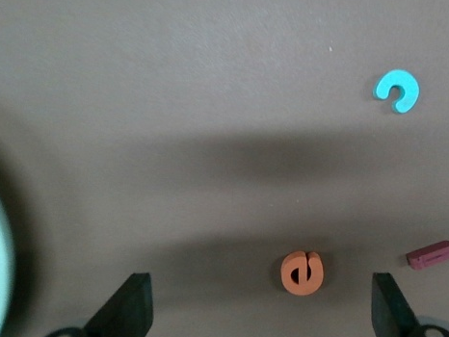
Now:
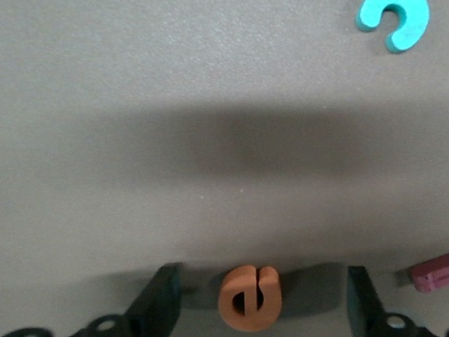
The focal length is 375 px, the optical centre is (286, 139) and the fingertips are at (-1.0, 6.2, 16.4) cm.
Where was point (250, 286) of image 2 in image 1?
[303, 264]
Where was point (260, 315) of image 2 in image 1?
[309, 284]
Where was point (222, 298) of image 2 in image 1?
[284, 271]
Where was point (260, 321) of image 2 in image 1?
[309, 287]
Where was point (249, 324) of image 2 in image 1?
[301, 289]
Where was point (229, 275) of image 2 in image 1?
[289, 257]
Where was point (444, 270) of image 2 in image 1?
[430, 254]
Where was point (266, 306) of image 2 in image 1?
[313, 278]
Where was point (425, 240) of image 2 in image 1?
[417, 233]
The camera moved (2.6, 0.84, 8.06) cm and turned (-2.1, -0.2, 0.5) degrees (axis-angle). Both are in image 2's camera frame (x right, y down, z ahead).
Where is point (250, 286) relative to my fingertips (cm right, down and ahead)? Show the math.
Same point in image 1: (303, 264)
Lens distortion: small
With the camera's turn undone = (303, 264) rotated by (2.1, 0.2, -0.5) degrees = (305, 249)
Disparity in x = 305 - 250 = 55 px
Pixels from centre = 305 - 286 = 19 px
Depth = (focal length * move right - pixels from centre * move ahead) / disparity = (375 * 2.6 - 19 * 8.06) / 55 = (975 - 153.14) / 55 = 821.86 / 55 = 14.9 cm
Right of the camera = (x - centre x) * depth / focal length = (250 - 286) * 14.9 / 375 = -1.4 cm
Down from the camera = (y - centre y) * depth / focal length = (286 - 139) * 14.9 / 375 = 5.8 cm
From the fingertips = (right, down, depth) - fingertips = (-1.4, 5.8, 14.9) - (-1.0, 6.2, 16.4) = (-0.4, -0.4, -1.5) cm
Is that point where the fingertips would close? yes
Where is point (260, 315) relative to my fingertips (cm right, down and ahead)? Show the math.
Same point in image 1: (309, 284)
Lens distortion: small
With the camera's turn undone = (309, 284) rotated by (2.1, 0.2, -0.5) degrees = (311, 268)
Disparity in x = 311 - 260 = 51 px
Pixels from centre = 311 - 286 = 25 px
Depth = (focal length * move right - pixels from centre * move ahead) / disparity = (375 * 2.6 - 25 * 8.06) / 51 = (975 - 201.5) / 51 = 773.5 / 51 = 15.2 cm
Right of the camera = (x - centre x) * depth / focal length = (260 - 286) * 15.2 / 375 = -1.1 cm
Down from the camera = (y - centre y) * depth / focal length = (315 - 139) * 15.2 / 375 = 7.1 cm
From the fingertips = (right, down, depth) - fingertips = (-1.1, 7.1, 15.2) - (-1.0, 6.2, 16.4) = (-0.1, 0.9, -1.2) cm
Is that point where the fingertips would close? yes
